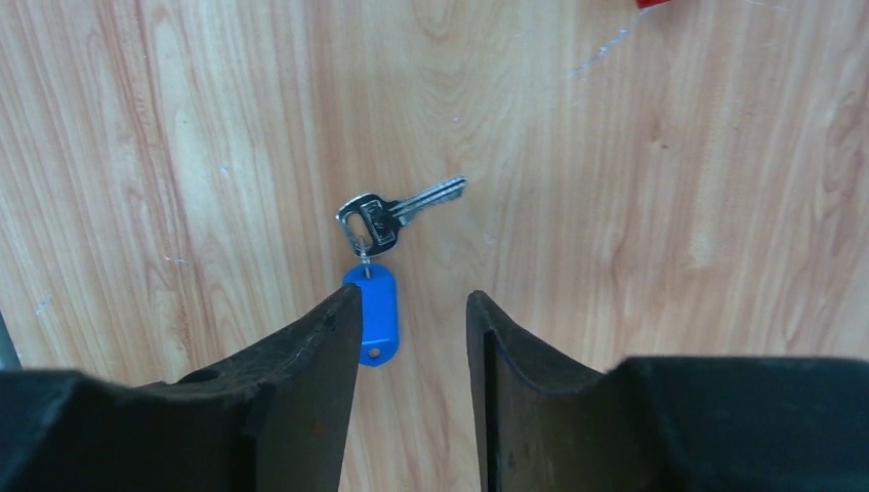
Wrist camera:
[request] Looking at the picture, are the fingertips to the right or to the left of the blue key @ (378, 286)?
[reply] right
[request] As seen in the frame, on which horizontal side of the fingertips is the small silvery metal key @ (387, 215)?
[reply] left
